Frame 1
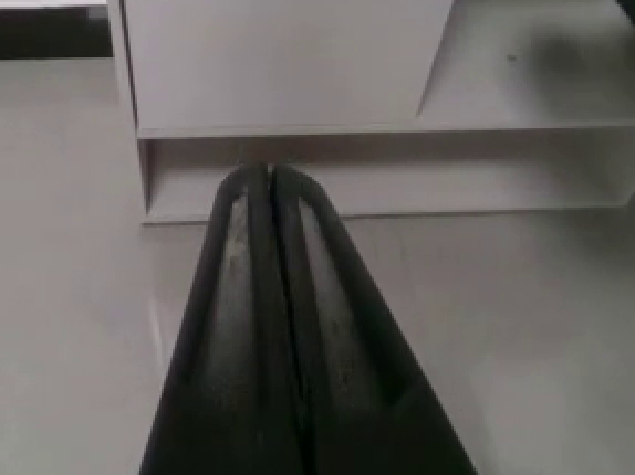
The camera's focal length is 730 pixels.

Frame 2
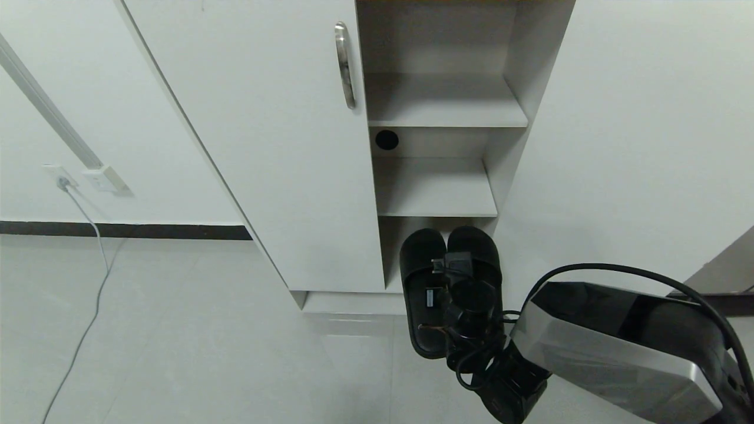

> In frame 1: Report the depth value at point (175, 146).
~698 mm
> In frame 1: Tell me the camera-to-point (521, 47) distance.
~677 mm
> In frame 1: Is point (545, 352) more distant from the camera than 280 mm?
Yep
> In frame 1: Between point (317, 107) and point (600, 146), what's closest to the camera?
Point (317, 107)
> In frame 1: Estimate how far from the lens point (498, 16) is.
~695 mm
